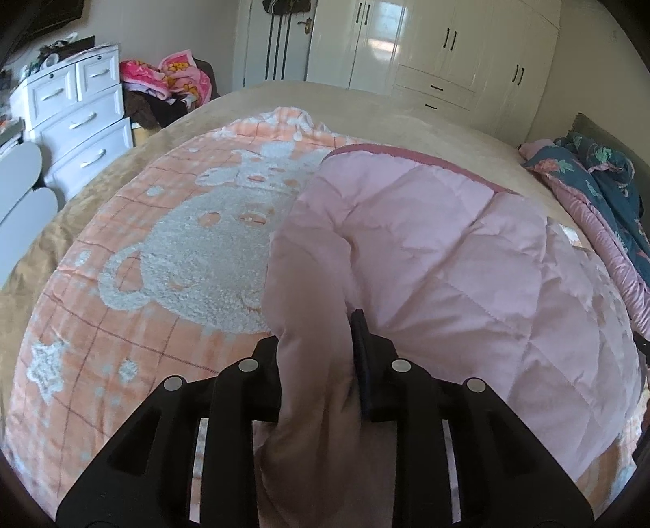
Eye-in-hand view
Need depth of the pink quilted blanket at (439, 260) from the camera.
14.3 centimeters.
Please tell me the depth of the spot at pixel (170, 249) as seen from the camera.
21.2 centimeters.
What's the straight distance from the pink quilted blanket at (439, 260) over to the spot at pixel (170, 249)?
23.2 centimeters.
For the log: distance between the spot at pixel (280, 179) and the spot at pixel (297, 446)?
31.2 centimeters.
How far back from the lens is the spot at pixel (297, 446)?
6.7 centimeters.
